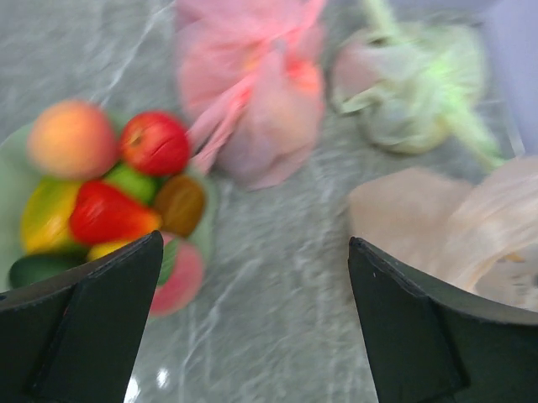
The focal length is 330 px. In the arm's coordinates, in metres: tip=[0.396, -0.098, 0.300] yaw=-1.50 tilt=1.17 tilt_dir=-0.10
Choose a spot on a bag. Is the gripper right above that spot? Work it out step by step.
Bag: at (250, 79)
Where the gripper would land: (195, 265)
Gap right in the picture ≈ 0.050 m
Gap up in the picture ≈ 0.212 m
Picture right, in the arm's axes = (cos(yaw), sin(yaw)) = (cos(-1.50), sin(-1.50)) = (0.071, -0.997)
Picture up, in the arm's axes = (-sin(yaw), cos(yaw)) = (0.997, 0.071)
Move = gap right × picture right + gap up × picture up = 0.050 × (0.071, -0.997) + 0.212 × (0.997, 0.071) = (0.215, -0.035) m
Target = tip + move = (0.396, -0.098) + (0.215, -0.035) = (0.611, -0.133) m
Distance to move = √(0.215² + (-0.035)²) = 0.218 m
Lined up (within 0.02 m)? 0.218 ≥ 0.02, so no
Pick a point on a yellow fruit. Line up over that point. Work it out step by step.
Yellow fruit: at (45, 232)
Where the gripper would land: (195, 265)
Gap right in the picture ≈ -0.133 m
Gap up in the picture ≈ 0.028 m
Picture right, in the arm's axes = (cos(yaw), sin(yaw)) = (cos(-1.50), sin(-1.50)) = (0.071, -0.997)
Picture up, in the arm's axes = (-sin(yaw), cos(yaw)) = (0.997, 0.071)
Move = gap right × picture right + gap up × picture up = -0.133 × (0.071, -0.997) + 0.028 × (0.997, 0.071) = (0.018, 0.135) m
Target = tip + move = (0.396, -0.098) + (0.018, 0.135) = (0.414, 0.037) m
Distance to move = √(0.018² + 0.135²) = 0.136 m
Lined up before moving (within 0.02 m)? 0.136 ≥ 0.02, so no
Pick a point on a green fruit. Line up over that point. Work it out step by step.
Green fruit: at (137, 185)
Where the gripper would land: (195, 265)
Gap right in the picture ≈ -0.058 m
Gap up in the picture ≈ 0.081 m
Picture right, in the arm's axes = (cos(yaw), sin(yaw)) = (cos(-1.50), sin(-1.50)) = (0.071, -0.997)
Picture up, in the arm's axes = (-sin(yaw), cos(yaw)) = (0.997, 0.071)
Move = gap right × picture right + gap up × picture up = -0.058 × (0.071, -0.997) + 0.081 × (0.997, 0.071) = (0.077, 0.064) m
Target = tip + move = (0.396, -0.098) + (0.077, 0.064) = (0.473, -0.034) m
Distance to move = √(0.077² + 0.064²) = 0.100 m
Lined up before moving (within 0.02 m)? 0.100 ≥ 0.02, so no
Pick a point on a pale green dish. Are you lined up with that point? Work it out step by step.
Pale green dish: at (19, 176)
Where the gripper would land: (195, 265)
Gap right in the picture ≈ -0.167 m
Gap up in the picture ≈ 0.082 m
Picture right, in the arm's axes = (cos(yaw), sin(yaw)) = (cos(-1.50), sin(-1.50)) = (0.071, -0.997)
Picture up, in the arm's axes = (-sin(yaw), cos(yaw)) = (0.997, 0.071)
Move = gap right × picture right + gap up × picture up = -0.167 × (0.071, -0.997) + 0.082 × (0.997, 0.071) = (0.070, 0.172) m
Target = tip + move = (0.396, -0.098) + (0.070, 0.172) = (0.466, 0.074) m
Distance to move = √(0.070² + 0.172²) = 0.186 m
Lined up (within 0.02 m)? 0.186 ≥ 0.02, so no
